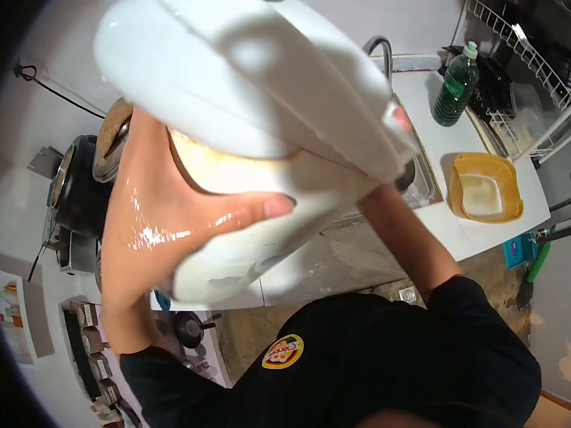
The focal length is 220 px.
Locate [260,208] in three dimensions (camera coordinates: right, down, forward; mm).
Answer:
(-12, -3, 109)

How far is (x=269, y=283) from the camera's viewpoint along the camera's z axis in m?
0.479

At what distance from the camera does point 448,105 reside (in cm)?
35.7

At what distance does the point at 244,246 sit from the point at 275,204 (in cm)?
6.1

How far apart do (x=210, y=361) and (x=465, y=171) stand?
172.2cm

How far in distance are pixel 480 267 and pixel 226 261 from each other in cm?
160.5

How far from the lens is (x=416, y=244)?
9.79 inches

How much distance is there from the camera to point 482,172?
361 mm

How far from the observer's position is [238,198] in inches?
4.18

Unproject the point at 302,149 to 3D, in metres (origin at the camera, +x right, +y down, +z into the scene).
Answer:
(0.007, -0.029, 0.094)

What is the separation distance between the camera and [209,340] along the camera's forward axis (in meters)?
1.263

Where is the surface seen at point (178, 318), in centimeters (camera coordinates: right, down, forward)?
(-80.4, 75.2, 134.0)

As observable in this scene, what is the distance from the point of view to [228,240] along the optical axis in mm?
152

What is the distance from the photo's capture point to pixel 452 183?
374 millimetres

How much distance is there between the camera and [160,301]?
0.546 m
